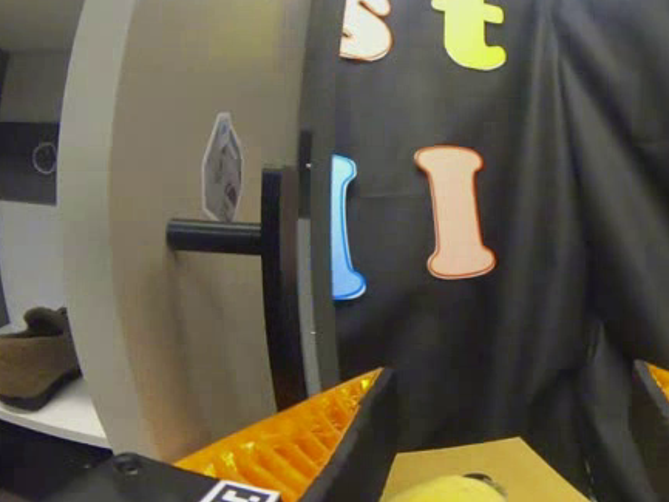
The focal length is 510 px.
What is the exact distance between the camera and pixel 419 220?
1035 mm

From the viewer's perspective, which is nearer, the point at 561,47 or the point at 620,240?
the point at 620,240

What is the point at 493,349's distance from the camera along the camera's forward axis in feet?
3.49

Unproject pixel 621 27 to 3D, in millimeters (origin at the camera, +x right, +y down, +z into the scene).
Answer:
(642, -592, 894)

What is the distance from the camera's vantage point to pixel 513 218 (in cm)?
108.4

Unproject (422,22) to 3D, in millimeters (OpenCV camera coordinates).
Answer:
(190, -644, 1105)

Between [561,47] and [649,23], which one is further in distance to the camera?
[561,47]

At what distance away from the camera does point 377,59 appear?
105.8cm

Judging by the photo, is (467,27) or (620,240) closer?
(620,240)

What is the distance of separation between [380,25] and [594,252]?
2.615 ft

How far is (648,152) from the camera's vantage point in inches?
32.07

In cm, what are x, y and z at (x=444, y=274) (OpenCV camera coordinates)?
(23.1, 5.8, 104.1)

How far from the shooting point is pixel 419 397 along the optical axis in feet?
3.41

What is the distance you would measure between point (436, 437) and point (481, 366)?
0.720ft

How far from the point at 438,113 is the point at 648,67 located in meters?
0.49

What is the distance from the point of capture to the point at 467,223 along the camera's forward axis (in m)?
1.05

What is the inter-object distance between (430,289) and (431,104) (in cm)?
47.3

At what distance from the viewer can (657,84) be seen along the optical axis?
30.60 inches

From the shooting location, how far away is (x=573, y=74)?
42.72 inches

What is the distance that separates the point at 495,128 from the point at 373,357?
26.01 inches

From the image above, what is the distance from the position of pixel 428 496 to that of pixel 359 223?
0.60 metres
